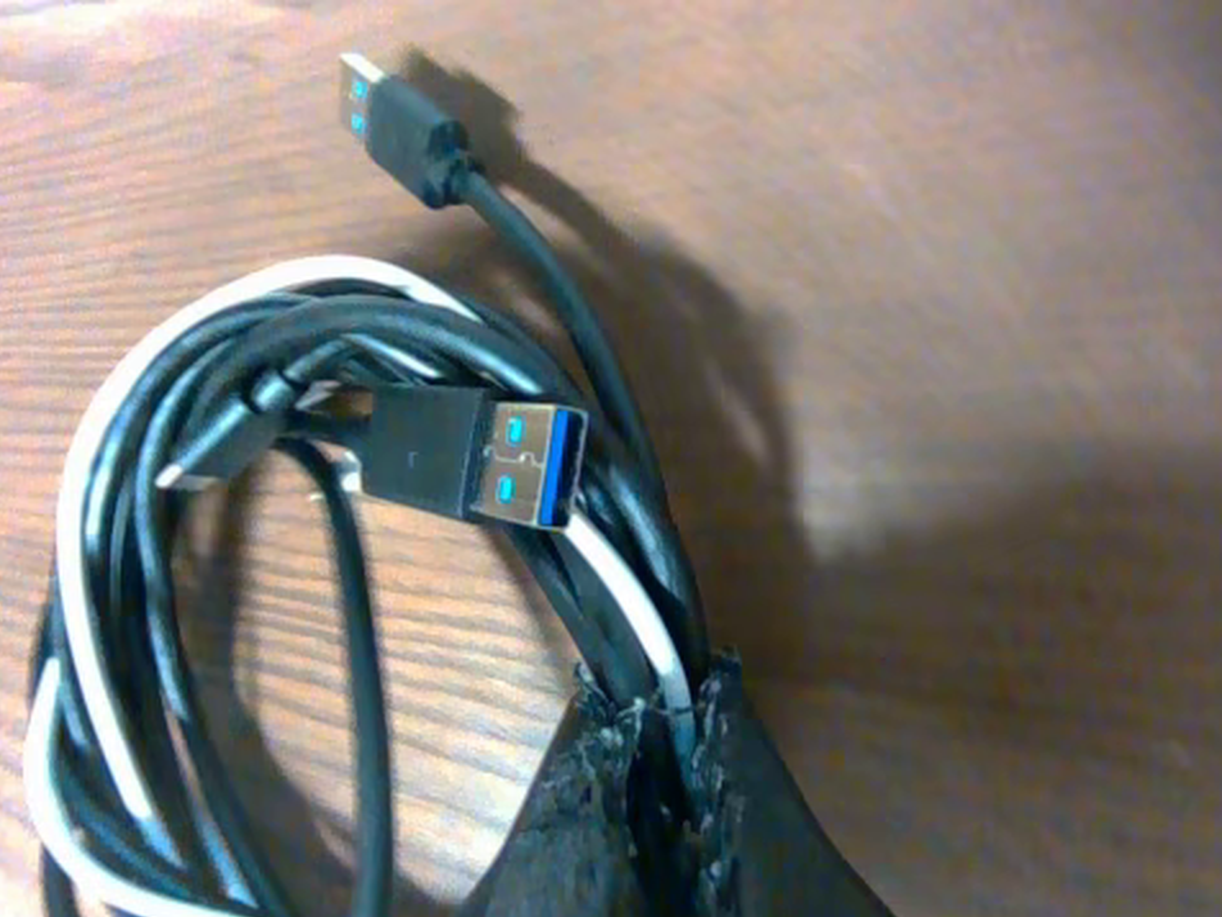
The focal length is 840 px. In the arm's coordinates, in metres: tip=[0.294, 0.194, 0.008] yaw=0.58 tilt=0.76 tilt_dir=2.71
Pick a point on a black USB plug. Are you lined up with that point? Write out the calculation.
Black USB plug: at (414, 139)
Where the gripper would land if it went straight down: (692, 745)
Offset right in the picture ~ -0.035 m
Offset up in the picture ~ 0.086 m
Picture right, in the arm's axes = (cos(yaw), sin(yaw)) = (cos(0.58), sin(0.58)) = (0.836, 0.548)
Picture up, in the arm's axes = (-sin(yaw), cos(yaw)) = (-0.548, 0.836)
Move = offset right * picture right + offset up * picture up = -0.035 * (0.836, 0.548) + 0.086 * (-0.548, 0.836) = (-0.076, 0.053) m
New position = tip + move = (0.294, 0.194) + (-0.076, 0.053) = (0.218, 0.247) m
Length of the move = sqrt((-0.076)**2 + 0.053**2) = 0.093 m
Lined up (within 0.02 m)? 0.093 >= 0.02, so no
